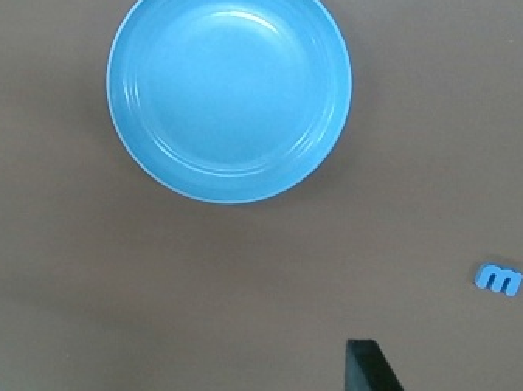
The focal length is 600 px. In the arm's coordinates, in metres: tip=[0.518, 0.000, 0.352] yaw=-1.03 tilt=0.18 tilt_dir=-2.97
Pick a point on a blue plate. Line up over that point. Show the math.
Blue plate: pixel (228, 72)
Spot straight below the gripper: (222, 94)
Error right in the image ≈ 0.005 m
Error up in the image ≈ 0.018 m
Image right, in the arm's axes = (cos(yaw), sin(yaw)) = (cos(-1.03), sin(-1.03)) = (0.515, -0.857)
Image up, in the arm's axes = (-sin(yaw), cos(yaw)) = (0.857, 0.515)
Move = error right × image right + error up × image up = 0.005 × (0.515, -0.857) + 0.018 × (0.857, 0.515) = (0.018, 0.005) m
Target = tip + move = (0.518, 0.000) + (0.018, 0.005) = (0.536, 0.005) m
Distance to move = √(0.018² + 0.005²) = 0.019 m
Lined up before moving (within 0.02 m)? 0.019 < 0.02, so yes
